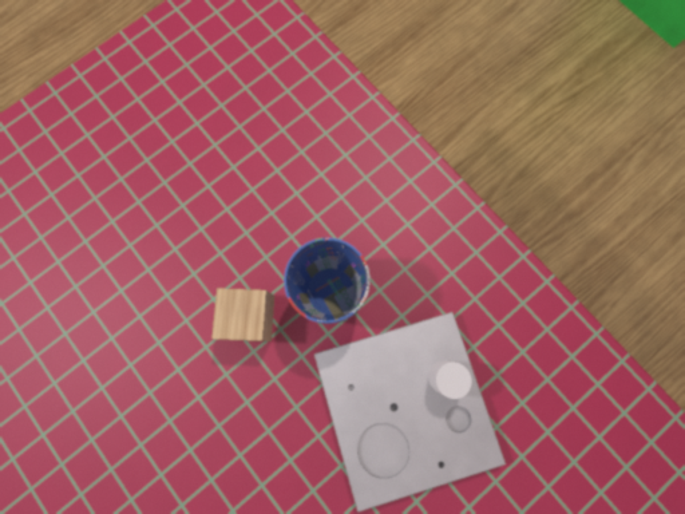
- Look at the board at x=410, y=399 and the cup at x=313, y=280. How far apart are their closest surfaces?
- 20 millimeters
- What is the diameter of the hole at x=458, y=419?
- 18 millimeters
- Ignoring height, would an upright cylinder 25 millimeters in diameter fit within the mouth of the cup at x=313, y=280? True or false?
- true
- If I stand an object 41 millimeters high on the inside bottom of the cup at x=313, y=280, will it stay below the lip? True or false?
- true
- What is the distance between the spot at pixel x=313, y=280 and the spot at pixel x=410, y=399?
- 110 millimeters
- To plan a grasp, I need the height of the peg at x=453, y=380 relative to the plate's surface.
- 27 millimeters
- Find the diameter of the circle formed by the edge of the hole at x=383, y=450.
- 36 millimeters
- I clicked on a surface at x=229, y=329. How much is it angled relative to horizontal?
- 0 degrees
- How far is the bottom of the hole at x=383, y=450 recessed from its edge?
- 3 millimeters
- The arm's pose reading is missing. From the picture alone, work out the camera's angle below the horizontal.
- 78 degrees
